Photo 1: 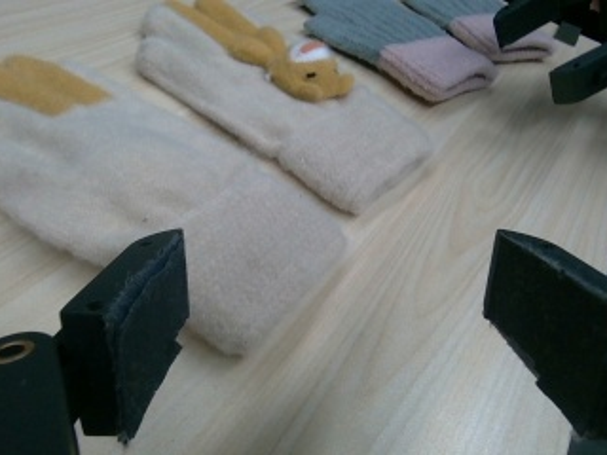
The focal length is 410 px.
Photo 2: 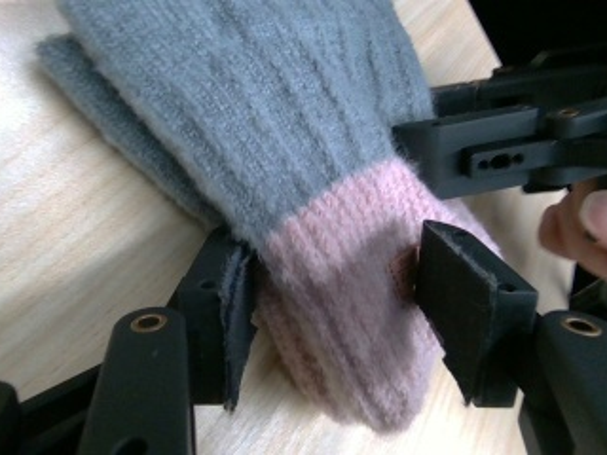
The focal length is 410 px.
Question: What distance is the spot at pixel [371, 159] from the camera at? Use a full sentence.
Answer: The spot at pixel [371, 159] appears at a camera distance of 11.5 cm.

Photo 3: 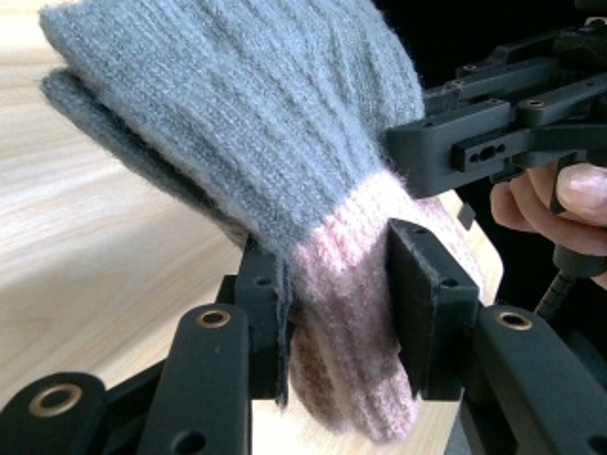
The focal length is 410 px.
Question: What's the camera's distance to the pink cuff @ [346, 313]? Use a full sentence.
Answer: Relative to the camera, the pink cuff @ [346, 313] sits at a depth of 9.0 cm.

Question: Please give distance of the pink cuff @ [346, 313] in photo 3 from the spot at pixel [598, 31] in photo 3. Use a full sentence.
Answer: The 3D distance between the pink cuff @ [346, 313] in photo 3 and the spot at pixel [598, 31] in photo 3 comes to 15.8 cm.

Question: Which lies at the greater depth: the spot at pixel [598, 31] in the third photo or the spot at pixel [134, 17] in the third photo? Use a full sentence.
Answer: Measured from the camera, the farther of the spot at pixel [598, 31] in the third photo and the spot at pixel [134, 17] in the third photo is the spot at pixel [598, 31] in the third photo.

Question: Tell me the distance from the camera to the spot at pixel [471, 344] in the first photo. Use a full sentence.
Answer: The camera sees the spot at pixel [471, 344] in the first photo at a depth of 16.8 cm.

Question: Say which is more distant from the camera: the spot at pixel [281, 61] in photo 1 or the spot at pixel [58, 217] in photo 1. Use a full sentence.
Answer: Of the spot at pixel [281, 61] in photo 1 and the spot at pixel [58, 217] in photo 1, the more remote from the camera is the spot at pixel [281, 61] in photo 1.

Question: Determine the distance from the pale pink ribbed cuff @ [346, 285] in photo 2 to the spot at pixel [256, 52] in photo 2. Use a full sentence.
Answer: The distance of the pale pink ribbed cuff @ [346, 285] in photo 2 from the spot at pixel [256, 52] in photo 2 is about 6.3 cm.

